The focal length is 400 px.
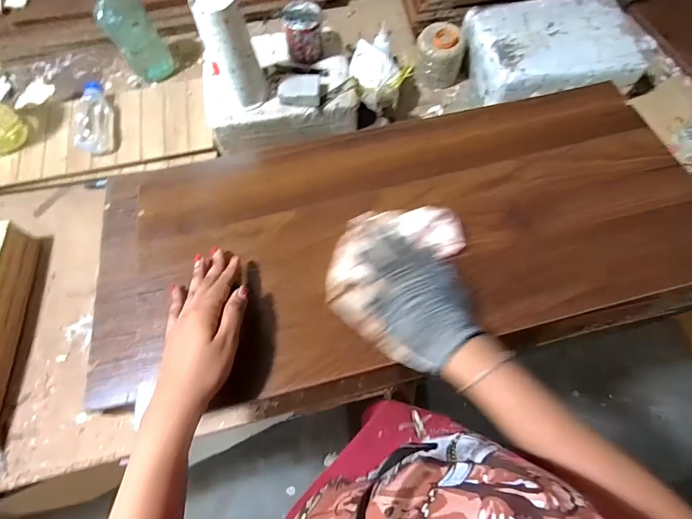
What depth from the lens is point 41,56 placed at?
899 mm

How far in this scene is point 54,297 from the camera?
673mm

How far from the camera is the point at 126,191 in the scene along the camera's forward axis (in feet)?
1.81

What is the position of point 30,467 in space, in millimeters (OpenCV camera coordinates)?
(-433, 286, 553)

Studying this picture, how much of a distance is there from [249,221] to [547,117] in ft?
1.46

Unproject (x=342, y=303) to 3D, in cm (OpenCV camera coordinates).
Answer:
(-0.3, 4.9, 44.0)

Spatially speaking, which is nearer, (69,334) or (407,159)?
(407,159)

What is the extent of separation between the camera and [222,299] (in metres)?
0.41

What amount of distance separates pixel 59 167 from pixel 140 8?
0.34 m

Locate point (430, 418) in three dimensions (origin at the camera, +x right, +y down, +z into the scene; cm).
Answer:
(8.9, 16.7, 41.5)

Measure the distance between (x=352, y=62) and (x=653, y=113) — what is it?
0.60m

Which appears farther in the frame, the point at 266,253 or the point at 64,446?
the point at 64,446

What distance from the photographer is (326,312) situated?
0.46 metres

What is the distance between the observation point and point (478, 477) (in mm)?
249

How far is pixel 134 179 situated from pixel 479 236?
0.47 meters

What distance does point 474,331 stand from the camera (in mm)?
369

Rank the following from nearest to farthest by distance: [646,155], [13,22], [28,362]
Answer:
1. [646,155]
2. [28,362]
3. [13,22]

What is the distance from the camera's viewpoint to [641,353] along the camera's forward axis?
4.649 feet

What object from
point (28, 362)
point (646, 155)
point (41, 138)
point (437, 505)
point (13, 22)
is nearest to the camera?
point (437, 505)

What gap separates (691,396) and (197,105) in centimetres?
191.5

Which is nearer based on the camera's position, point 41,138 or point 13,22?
point 41,138

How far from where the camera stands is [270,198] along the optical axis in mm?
537

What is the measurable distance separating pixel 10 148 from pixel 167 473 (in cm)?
76.0
